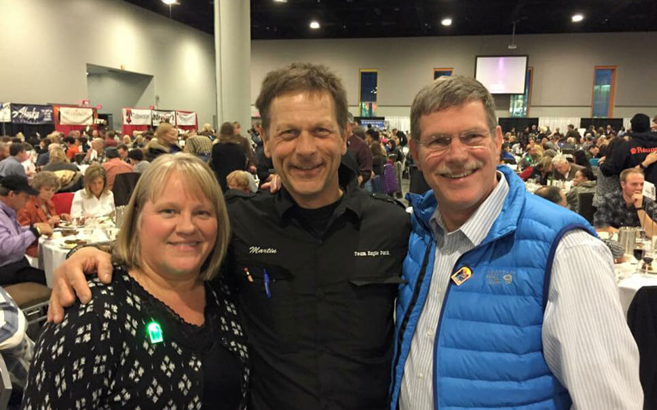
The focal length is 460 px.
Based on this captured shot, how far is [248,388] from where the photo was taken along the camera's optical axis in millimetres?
1461

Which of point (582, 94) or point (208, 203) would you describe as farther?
point (582, 94)

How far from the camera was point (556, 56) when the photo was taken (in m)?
20.1

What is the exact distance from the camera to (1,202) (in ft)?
13.6

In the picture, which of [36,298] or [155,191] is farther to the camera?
[36,298]

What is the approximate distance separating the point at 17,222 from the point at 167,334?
3884 mm

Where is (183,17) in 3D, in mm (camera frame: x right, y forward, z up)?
(-6157, 19625, 7974)

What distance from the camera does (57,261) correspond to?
4176 mm

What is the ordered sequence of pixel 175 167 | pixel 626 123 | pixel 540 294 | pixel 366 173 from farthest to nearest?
1. pixel 626 123
2. pixel 366 173
3. pixel 175 167
4. pixel 540 294

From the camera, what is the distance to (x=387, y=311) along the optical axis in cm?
148

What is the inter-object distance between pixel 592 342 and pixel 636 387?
5.9 inches

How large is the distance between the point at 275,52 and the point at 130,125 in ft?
30.3

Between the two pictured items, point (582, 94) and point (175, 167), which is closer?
point (175, 167)

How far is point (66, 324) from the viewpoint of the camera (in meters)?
1.13

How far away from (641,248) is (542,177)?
4.83 meters

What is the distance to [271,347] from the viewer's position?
1442mm

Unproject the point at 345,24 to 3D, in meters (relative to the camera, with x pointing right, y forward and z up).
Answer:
(0.69, 19.06, 7.47)

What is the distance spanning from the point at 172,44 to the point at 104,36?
3833mm

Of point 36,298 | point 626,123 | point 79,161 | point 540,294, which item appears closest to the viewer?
point 540,294

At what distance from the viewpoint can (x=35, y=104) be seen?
43.2 feet

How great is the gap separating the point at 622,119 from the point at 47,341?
2301 cm

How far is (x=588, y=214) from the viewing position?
19.1 feet

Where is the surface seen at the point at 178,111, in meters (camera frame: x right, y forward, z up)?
(-6.08, 18.75, 3.79)
